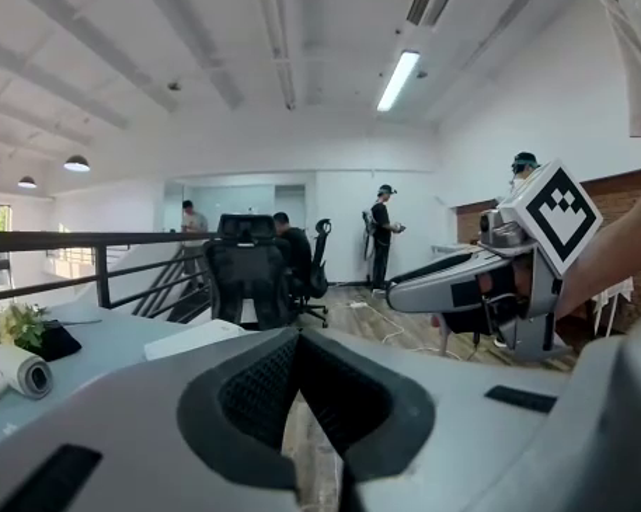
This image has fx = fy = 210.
3D dist the spot at pixel (x=460, y=101) to the spot at pixel (x=140, y=86): 18.6 ft
3D dist the spot at pixel (x=145, y=227) to the spot at pixel (x=118, y=286): 7.2 ft
3D dist the spot at pixel (x=150, y=285) to the spot at pixel (x=163, y=138): 10.4 ft
the spot at pixel (x=150, y=285) distance to camera: 8.8 ft
larger camera distance the spot at pixel (x=118, y=286) or the spot at pixel (x=399, y=111): the spot at pixel (x=399, y=111)
